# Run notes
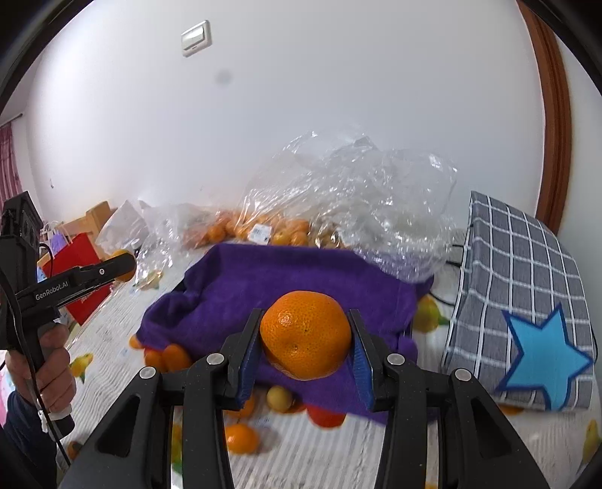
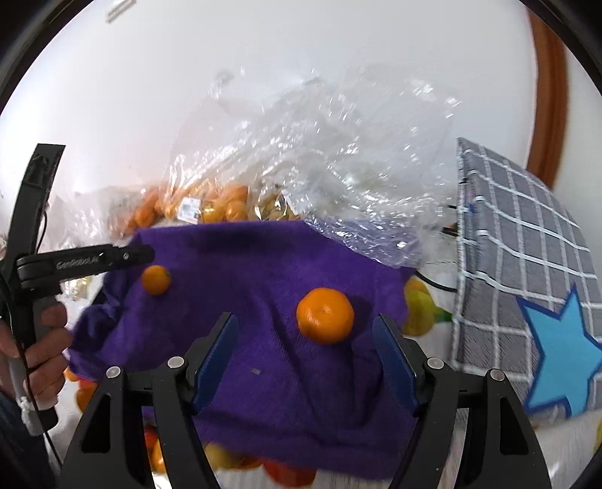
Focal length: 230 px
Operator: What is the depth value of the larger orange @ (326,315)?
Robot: 15.7 cm
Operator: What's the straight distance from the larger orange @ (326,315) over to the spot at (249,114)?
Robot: 29.5 cm
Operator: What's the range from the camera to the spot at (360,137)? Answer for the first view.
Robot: 40.7 cm
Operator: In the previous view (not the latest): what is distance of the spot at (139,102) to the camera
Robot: 45.6 cm
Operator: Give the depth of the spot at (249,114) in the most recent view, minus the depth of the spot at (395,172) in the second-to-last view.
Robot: 4.8 cm
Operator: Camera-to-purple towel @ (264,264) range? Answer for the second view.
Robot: 24.6 cm
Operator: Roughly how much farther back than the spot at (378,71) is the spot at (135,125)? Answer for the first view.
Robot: 18.6 cm
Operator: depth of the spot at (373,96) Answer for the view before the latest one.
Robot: 35.3 cm
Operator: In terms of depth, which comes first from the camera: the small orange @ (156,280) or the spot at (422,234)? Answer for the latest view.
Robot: The spot at (422,234)
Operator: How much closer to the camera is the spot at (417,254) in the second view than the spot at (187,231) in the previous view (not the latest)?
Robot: 26.9 cm
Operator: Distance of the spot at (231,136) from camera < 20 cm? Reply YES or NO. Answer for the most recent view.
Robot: NO
